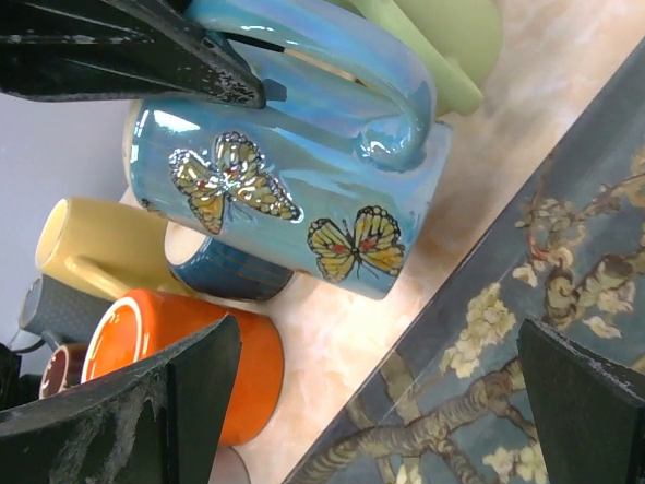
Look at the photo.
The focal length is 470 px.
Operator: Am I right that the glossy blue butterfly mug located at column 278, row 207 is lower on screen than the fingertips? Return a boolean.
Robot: False.
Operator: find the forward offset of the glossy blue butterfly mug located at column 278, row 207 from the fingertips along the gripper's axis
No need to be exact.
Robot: 2 in.
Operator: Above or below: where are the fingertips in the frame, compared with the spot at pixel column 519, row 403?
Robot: Above.
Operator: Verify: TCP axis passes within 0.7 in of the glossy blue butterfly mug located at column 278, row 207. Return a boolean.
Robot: False
